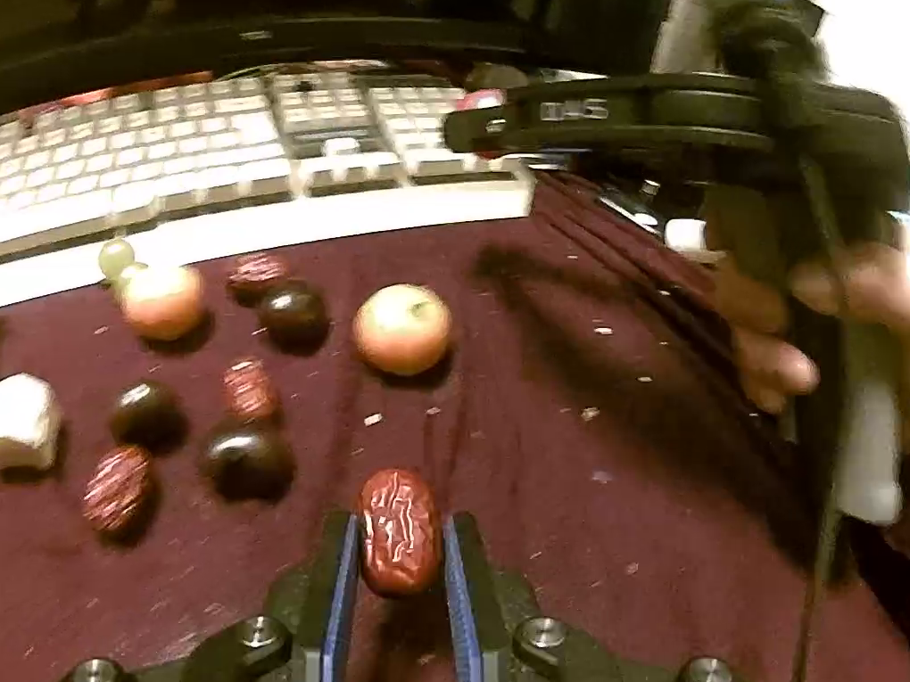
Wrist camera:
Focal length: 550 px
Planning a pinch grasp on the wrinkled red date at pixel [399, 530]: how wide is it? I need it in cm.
Approximately 1.7 centimeters

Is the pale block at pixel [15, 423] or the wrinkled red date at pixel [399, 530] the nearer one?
The wrinkled red date

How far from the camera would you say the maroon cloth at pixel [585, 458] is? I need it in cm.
Approximately 20.0 centimeters

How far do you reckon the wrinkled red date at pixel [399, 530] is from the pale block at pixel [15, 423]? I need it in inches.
Approximately 5.4 inches

